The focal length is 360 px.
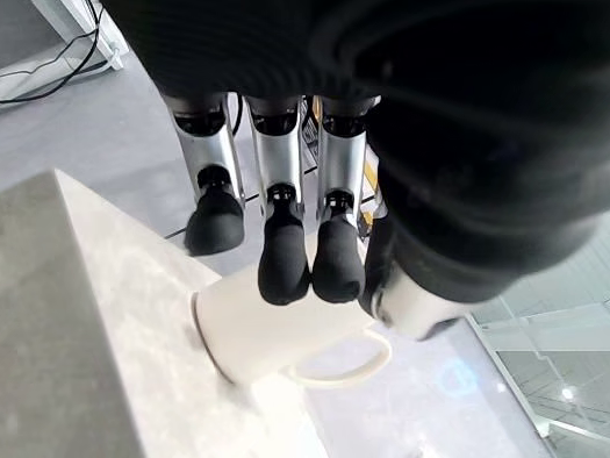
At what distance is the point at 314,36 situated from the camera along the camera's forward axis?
0.057 meters

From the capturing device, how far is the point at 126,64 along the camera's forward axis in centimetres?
78.4

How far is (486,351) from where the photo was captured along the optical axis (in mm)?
608

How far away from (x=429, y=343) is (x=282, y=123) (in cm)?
58.3

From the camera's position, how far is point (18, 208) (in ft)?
0.650

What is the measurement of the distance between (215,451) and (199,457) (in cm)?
2.2

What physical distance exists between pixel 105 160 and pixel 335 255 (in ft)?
2.378

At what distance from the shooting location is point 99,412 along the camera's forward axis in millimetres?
166

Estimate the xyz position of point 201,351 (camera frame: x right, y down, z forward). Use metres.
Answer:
(-0.076, 0.091, 0.271)

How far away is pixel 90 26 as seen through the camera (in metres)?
0.706

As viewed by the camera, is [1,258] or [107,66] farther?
[107,66]

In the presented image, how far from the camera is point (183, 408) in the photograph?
7.84 inches

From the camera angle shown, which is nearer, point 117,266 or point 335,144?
point 335,144

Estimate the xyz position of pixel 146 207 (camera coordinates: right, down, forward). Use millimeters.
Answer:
(-292, -39, 693)

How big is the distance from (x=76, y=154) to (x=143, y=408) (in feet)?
2.300

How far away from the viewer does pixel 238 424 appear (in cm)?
26.8

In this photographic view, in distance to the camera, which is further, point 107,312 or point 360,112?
point 107,312
